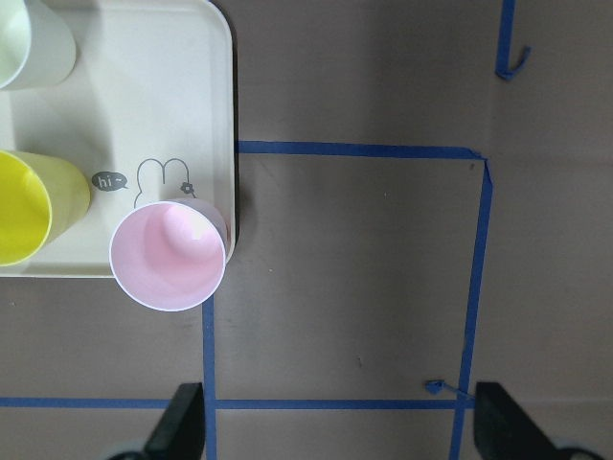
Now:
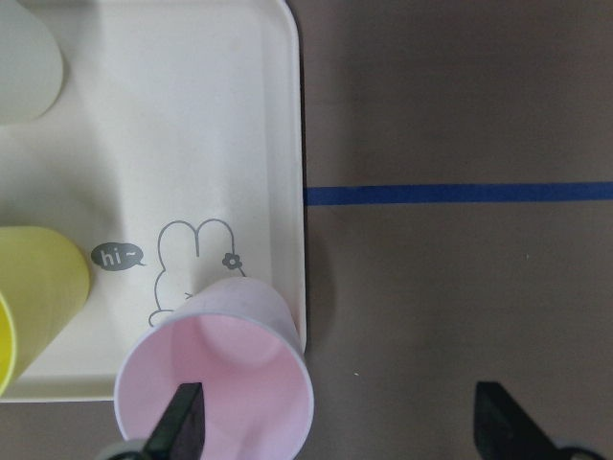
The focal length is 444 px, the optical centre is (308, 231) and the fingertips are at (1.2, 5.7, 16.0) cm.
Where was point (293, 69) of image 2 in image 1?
[228, 60]
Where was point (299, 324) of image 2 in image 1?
[230, 230]
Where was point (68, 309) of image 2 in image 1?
[77, 210]
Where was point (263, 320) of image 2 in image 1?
[204, 215]
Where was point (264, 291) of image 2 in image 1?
[208, 207]
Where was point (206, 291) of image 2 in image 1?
[167, 200]
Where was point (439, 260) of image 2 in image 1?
[326, 194]
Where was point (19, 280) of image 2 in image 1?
[50, 183]
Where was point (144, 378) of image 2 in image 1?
[125, 247]
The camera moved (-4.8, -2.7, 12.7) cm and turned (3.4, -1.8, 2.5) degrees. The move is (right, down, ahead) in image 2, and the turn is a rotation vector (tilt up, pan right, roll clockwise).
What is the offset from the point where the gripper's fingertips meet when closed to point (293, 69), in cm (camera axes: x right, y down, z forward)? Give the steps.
Match in image 1: (228, 60)
Lens distortion: small
With the camera's turn undone = (228, 60) rotated by (-3.4, 1.8, -2.5) degrees = (237, 94)
Shift in x = 237 - 293 = -56 px
Pixels from centre = 237 - 308 = -71 px
Depth = (focal length * move right - pixels from centre * move ahead) / shift = (444 * (-4.8) - (-71) * 12.7) / (-56) = (-2131.2 - (-901.7)) / (-56) = -1229.5 / (-56) = 22.0 cm
Right of the camera = (x - centre x) * depth / focal length = (293 - 308) * 22.0 / 444 = -0.7 cm
Down from the camera = (y - centre y) * depth / focal length = (69 - 231) * 22.0 / 444 = -8.0 cm
From the fingertips = (right, down, depth) - fingertips = (-0.7, -8.0, 22.0) - (1.2, 5.7, 16.0) = (-1.9, -13.7, 6.0) cm
Between the fingers? no
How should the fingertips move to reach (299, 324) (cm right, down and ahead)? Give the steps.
Match in image 1: (230, 230)
Lens distortion: small
With the camera's turn undone = (230, 230) rotated by (-3.4, 1.8, -2.5) degrees = (245, 259)
Shift in y = 259 - 324 = -65 px
Pixels from centre = 259 - 231 = 28 px
Depth = (focal length * move down - pixels from centre * move ahead) / shift = (444 * (-2.7) - 28 * 12.7) / (-65) = (-1198.8 - 355.6) / (-65) = -1554.4 / (-65) = 23.9 cm
Right of the camera = (x - centre x) * depth / focal length = (299 - 308) * 23.9 / 444 = -0.5 cm
Down from the camera = (y - centre y) * depth / focal length = (324 - 231) * 23.9 / 444 = 5.0 cm
From the fingertips = (right, down, depth) - fingertips = (-0.5, 5.0, 23.9) - (1.2, 5.7, 16.0) = (-1.7, -0.7, 7.9) cm
Between the fingers? no
